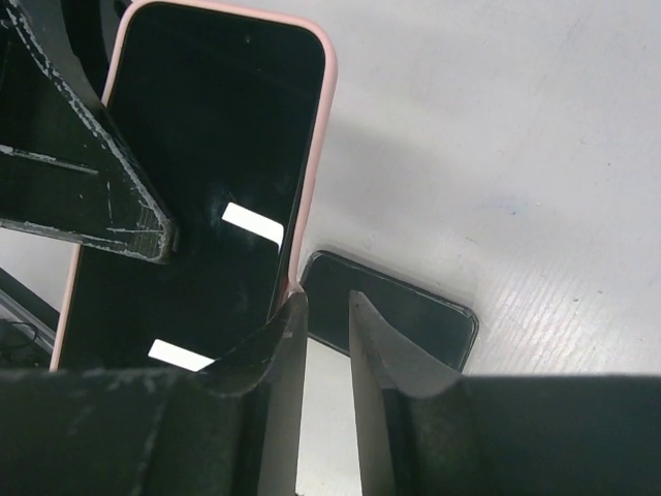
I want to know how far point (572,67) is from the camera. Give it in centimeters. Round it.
30cm
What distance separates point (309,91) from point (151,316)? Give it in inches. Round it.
4in
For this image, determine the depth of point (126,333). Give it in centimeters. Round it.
14cm
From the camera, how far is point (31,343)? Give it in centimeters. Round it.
47cm
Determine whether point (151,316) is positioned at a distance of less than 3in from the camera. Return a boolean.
false
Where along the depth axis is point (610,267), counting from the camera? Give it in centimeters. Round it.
29cm
